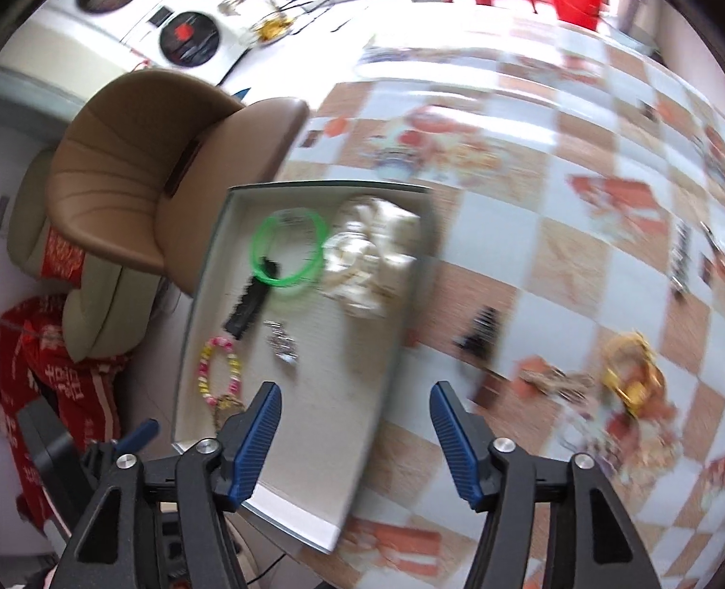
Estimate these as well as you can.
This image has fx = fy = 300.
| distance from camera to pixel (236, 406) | 25.6 cm |
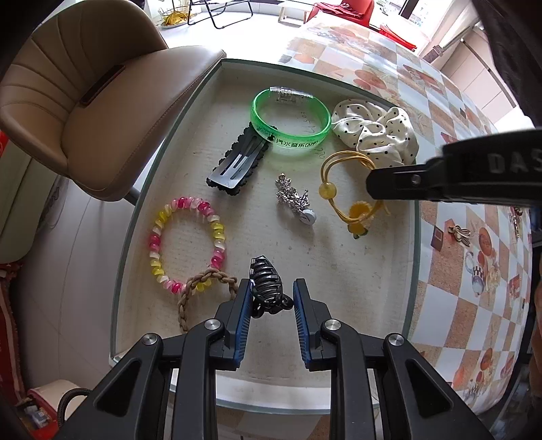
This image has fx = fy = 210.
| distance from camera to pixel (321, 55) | 22.8 cm |
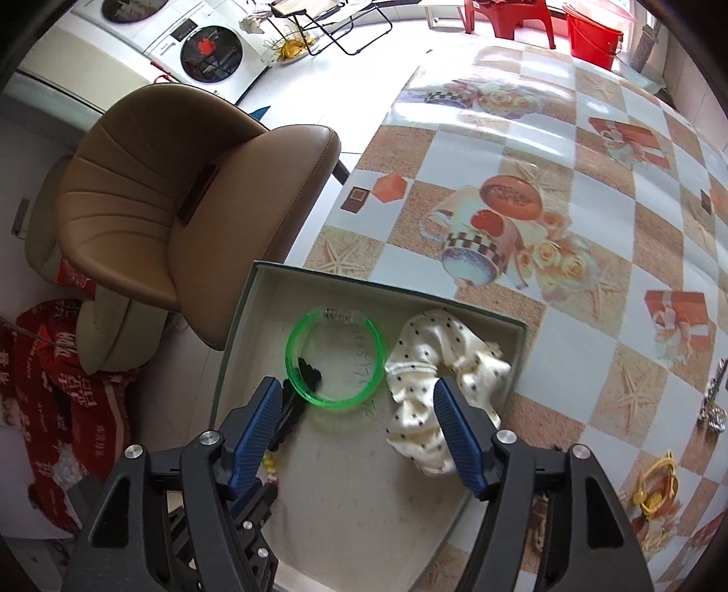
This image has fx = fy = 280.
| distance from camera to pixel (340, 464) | 19.3 cm |
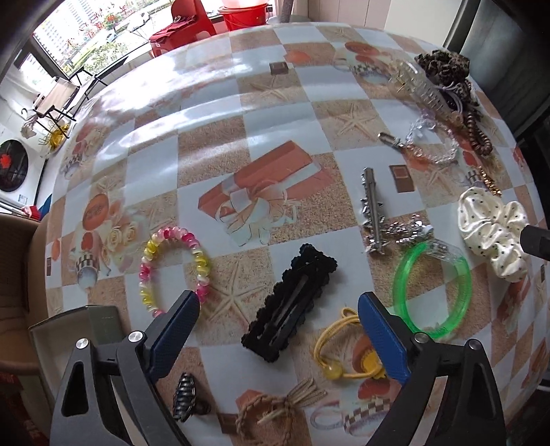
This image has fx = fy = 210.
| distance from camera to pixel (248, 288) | 14.1 cm |
